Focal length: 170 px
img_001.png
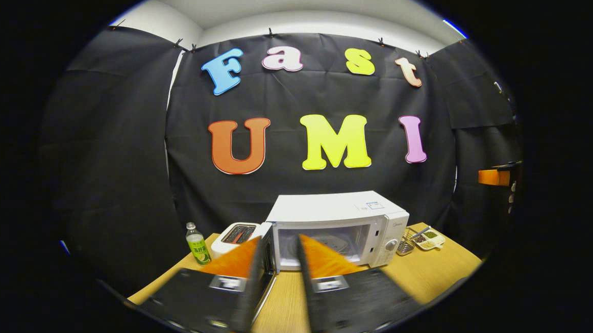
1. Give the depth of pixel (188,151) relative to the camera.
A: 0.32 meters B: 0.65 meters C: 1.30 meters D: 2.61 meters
B: 0.65 meters
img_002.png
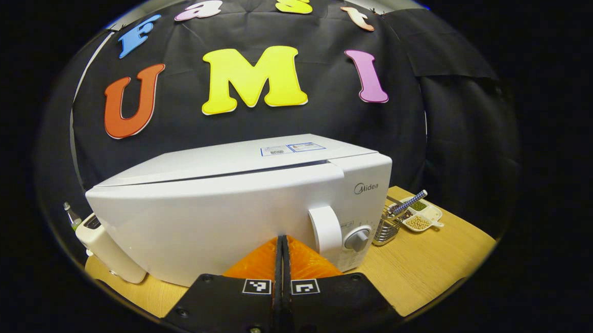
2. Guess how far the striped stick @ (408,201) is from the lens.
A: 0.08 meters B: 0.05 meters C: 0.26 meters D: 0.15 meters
C: 0.26 meters
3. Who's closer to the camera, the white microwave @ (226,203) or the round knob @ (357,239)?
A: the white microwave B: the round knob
A: the white microwave
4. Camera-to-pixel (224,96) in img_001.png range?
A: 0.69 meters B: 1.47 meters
A: 0.69 meters
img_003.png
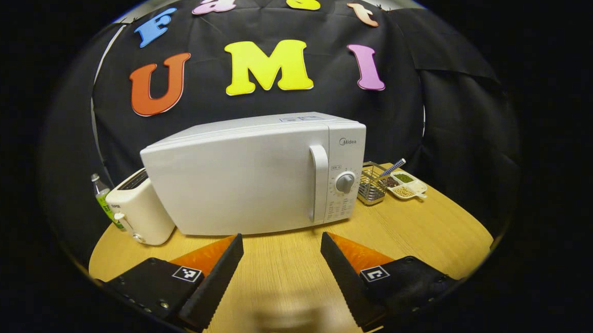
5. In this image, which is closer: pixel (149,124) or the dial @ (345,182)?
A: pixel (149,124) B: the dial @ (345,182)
B: the dial @ (345,182)
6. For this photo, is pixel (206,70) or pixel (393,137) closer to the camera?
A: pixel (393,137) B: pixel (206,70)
B: pixel (206,70)
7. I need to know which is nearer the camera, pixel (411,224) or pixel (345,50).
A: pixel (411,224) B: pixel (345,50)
A: pixel (411,224)
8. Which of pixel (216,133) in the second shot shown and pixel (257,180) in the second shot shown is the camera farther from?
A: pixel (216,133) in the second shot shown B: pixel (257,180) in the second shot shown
A: pixel (216,133) in the second shot shown
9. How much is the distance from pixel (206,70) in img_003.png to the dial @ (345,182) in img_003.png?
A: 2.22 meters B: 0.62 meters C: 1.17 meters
B: 0.62 meters
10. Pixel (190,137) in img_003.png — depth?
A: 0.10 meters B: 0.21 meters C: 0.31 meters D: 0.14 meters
B: 0.21 meters
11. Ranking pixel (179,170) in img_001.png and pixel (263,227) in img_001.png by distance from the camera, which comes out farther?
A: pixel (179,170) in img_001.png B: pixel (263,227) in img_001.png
A: pixel (179,170) in img_001.png
